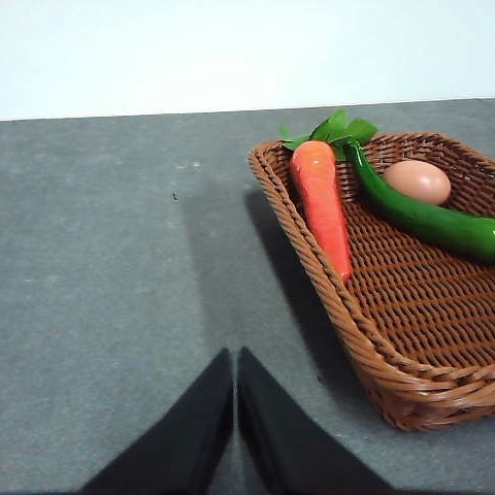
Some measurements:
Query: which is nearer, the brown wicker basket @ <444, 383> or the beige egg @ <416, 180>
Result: brown wicker basket
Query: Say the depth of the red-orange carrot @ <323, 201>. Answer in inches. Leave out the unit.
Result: 14.1
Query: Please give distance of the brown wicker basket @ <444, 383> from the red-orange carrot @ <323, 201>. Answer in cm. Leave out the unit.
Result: 19.0
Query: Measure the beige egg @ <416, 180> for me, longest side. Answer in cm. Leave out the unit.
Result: 5.7
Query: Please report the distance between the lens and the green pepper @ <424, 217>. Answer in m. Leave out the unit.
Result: 0.369
